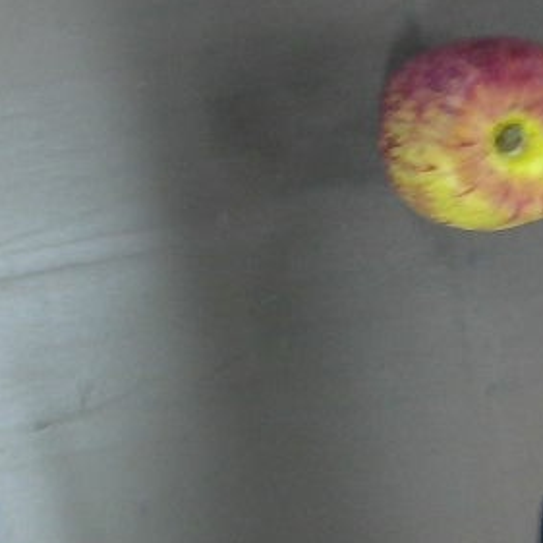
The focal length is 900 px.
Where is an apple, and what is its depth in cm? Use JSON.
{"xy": [491, 122], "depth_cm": 28.3}
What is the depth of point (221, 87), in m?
0.343
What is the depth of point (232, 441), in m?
0.382
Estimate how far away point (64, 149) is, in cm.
35.1
